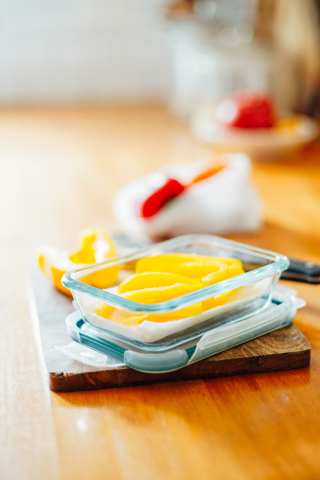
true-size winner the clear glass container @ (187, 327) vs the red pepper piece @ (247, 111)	The clear glass container
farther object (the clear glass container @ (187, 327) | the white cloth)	The white cloth
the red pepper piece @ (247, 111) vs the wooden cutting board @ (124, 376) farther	The red pepper piece
